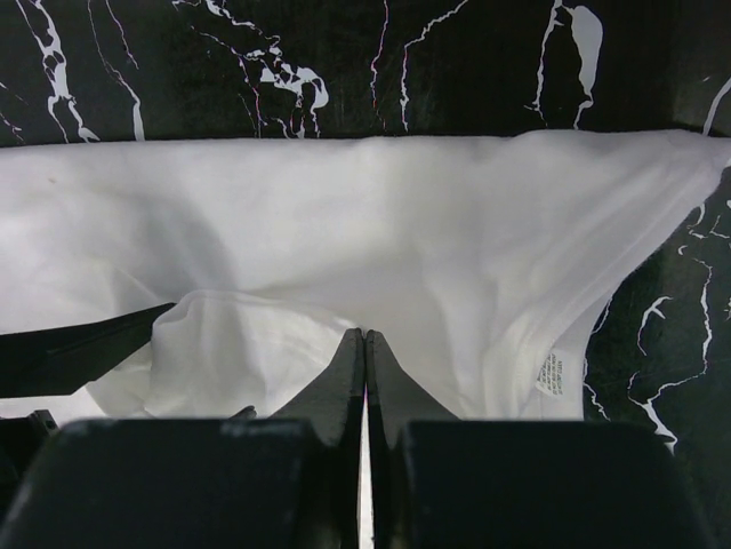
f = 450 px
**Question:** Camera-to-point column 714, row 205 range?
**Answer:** Approximately 5.9 in.

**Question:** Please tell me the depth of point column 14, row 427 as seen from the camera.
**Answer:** Approximately 8.2 in.

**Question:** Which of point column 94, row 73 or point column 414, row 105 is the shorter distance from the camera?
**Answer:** Point column 414, row 105.

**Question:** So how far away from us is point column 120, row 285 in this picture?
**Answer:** Approximately 10.3 in.

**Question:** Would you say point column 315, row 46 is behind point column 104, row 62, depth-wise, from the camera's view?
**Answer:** No.

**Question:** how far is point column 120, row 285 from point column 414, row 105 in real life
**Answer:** Approximately 7.9 in.

